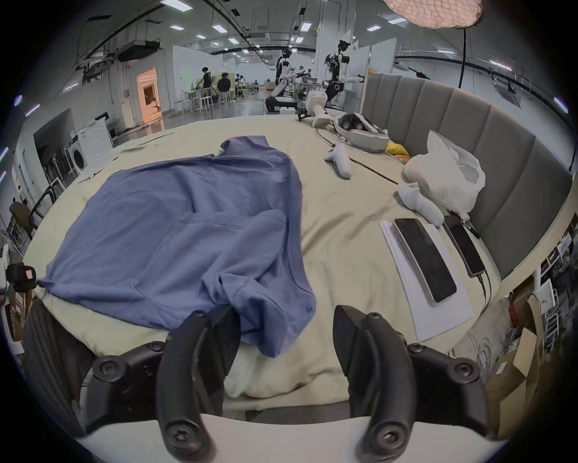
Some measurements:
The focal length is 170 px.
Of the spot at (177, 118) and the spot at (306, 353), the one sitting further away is the spot at (177, 118).
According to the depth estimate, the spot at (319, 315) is 17.7 cm from the camera.
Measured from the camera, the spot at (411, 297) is 18.9 cm away.
